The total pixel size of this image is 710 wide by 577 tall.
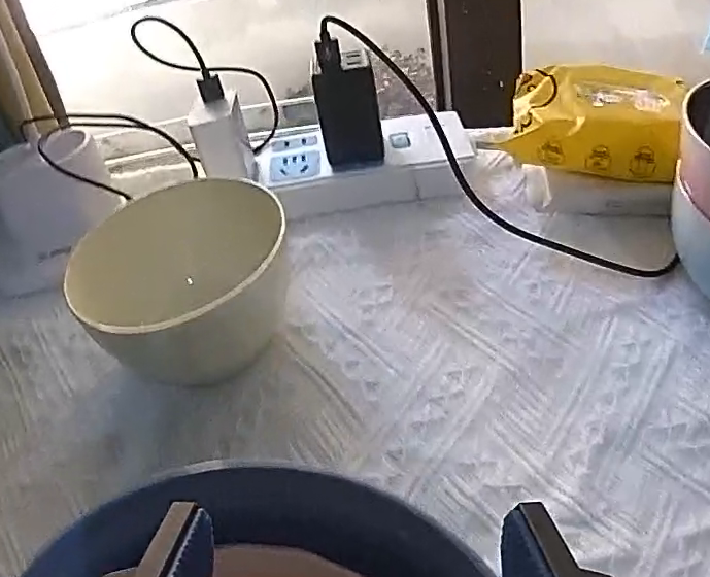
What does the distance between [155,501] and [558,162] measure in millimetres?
295

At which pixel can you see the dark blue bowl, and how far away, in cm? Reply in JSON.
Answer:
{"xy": [467, 561], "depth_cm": 15.8}

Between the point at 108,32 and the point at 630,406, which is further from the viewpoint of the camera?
the point at 108,32

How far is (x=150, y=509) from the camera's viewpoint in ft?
0.604

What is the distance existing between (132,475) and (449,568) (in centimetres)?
18.9

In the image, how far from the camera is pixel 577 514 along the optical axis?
243 mm

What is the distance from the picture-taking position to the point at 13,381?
0.347 meters

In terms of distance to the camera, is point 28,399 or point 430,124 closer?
point 28,399

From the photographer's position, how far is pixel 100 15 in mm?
1793

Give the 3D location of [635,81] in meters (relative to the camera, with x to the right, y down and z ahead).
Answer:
(0.182, -0.139, 0.373)

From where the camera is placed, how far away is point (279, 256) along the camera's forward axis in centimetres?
29.9

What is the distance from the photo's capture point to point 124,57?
1.682 metres

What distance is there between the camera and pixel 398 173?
0.408 meters

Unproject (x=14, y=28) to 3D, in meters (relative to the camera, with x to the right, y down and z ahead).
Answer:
(-0.260, -0.207, 0.412)

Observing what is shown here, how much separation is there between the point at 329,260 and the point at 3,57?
11.45 inches

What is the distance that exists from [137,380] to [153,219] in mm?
93

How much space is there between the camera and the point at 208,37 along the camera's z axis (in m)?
1.719

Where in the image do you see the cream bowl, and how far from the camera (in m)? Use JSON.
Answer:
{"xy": [178, 282], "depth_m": 0.364}

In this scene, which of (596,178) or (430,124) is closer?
(596,178)

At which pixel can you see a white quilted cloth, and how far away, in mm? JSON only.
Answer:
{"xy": [467, 396], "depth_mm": 298}
